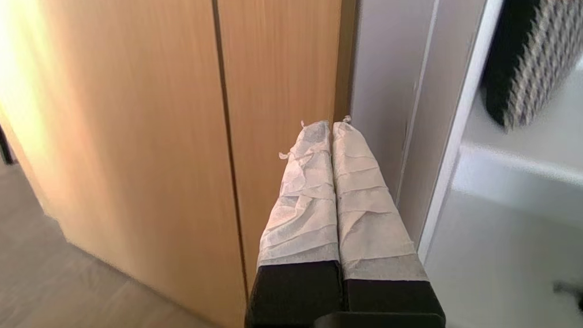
- camera range to point (67, 240) (m): 1.134
- point (565, 153) depth (m): 0.566
- farther target (point (406, 2), point (75, 181)): point (75, 181)
- point (436, 18) depth from viewpoint (m): 0.411
- point (67, 240) / point (75, 181) distance (m): 0.353
- point (565, 153) / point (153, 100) distance (m): 0.641
- estimated depth of point (153, 100) (m): 0.580
